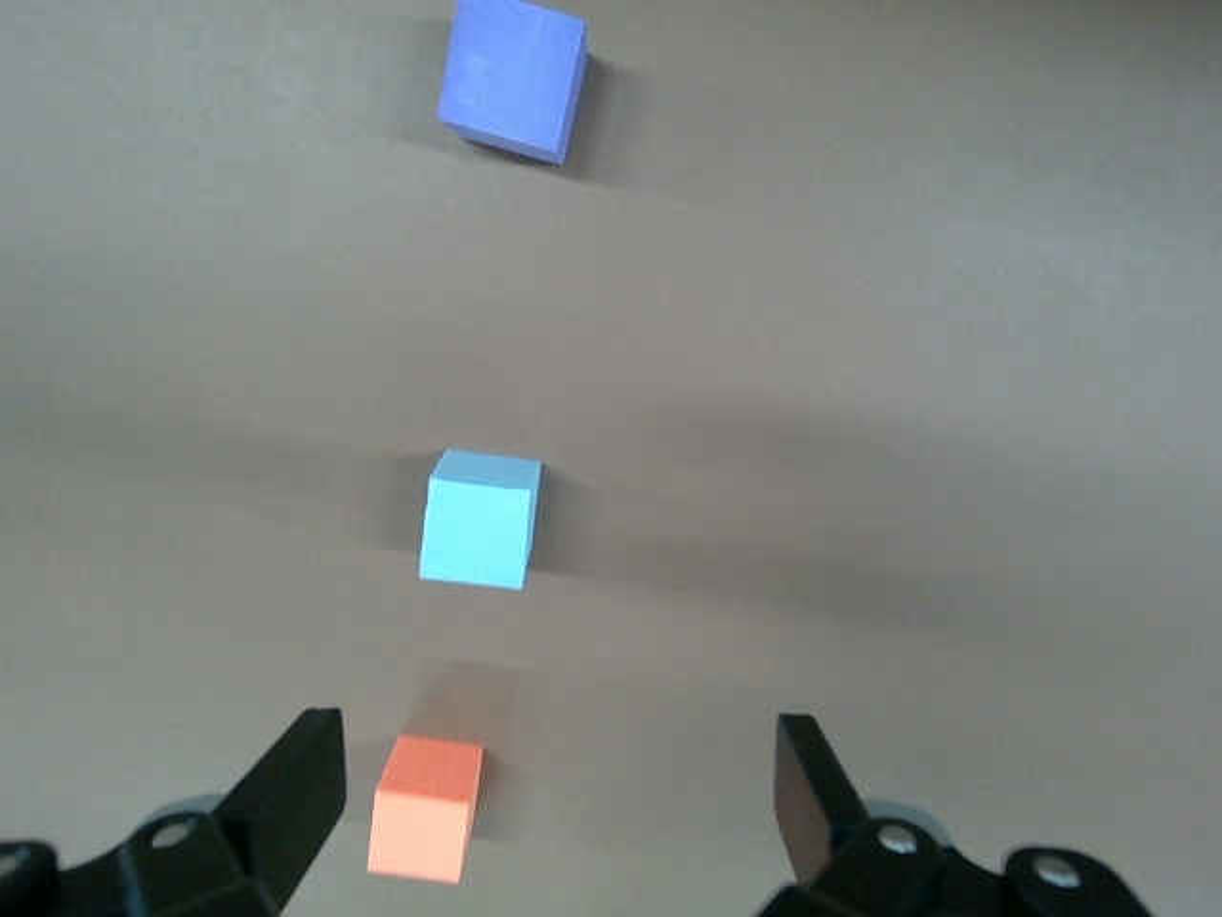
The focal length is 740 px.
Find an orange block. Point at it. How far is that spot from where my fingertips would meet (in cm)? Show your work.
Where the fingertips would meet: at (567, 730), depth ≈ 16.4 cm
Orange block: at (428, 807), depth ≈ 46.9 cm
Forward = object depth − fingertip depth = 46.9 − 16.4 = 30.5 cm
Right of the fingertips ≈ -10.9 cm
Down from the fingertips ≈ 16.1 cm
Distance = √(forward² + right² + down²) = √(30.5² + (-10.9)² + 16.1²) = 36.2 cm
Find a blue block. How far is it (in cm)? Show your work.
Location: (478, 520)
Edges: (473, 583), (487, 456)
Size in pixels = √((487 − 473)² + (583 − 456)²) = 128 px
Actual size ≈ 7.6 cm
Depth = focal length × actual size ÷ size in pixels = 740 × 7.6 ÷ 128 = 43.9 cm
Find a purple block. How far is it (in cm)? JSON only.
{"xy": [512, 77], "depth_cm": 35.2}
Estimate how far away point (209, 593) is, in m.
0.48
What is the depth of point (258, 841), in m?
0.12
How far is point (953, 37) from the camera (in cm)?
40.4
